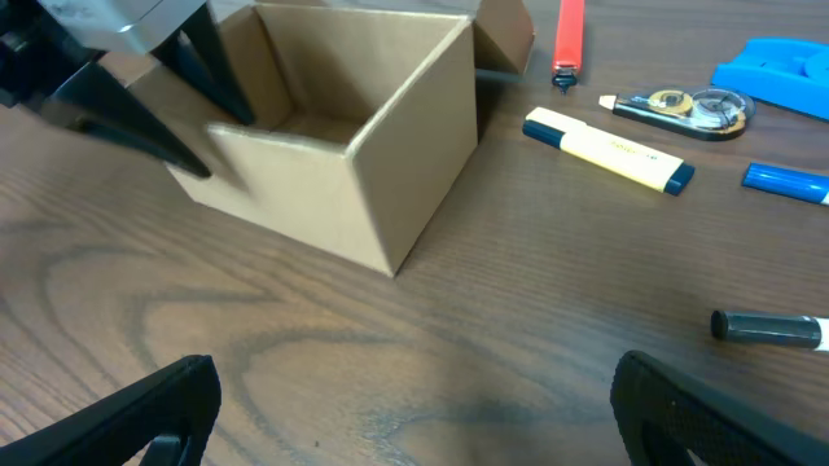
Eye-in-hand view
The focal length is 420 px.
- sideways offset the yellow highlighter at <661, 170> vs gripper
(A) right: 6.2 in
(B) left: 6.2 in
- A
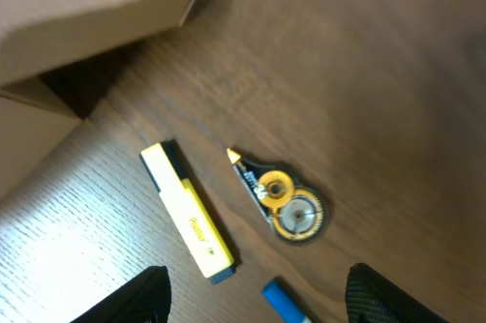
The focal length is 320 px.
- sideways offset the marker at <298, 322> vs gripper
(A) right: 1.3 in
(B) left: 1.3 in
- A
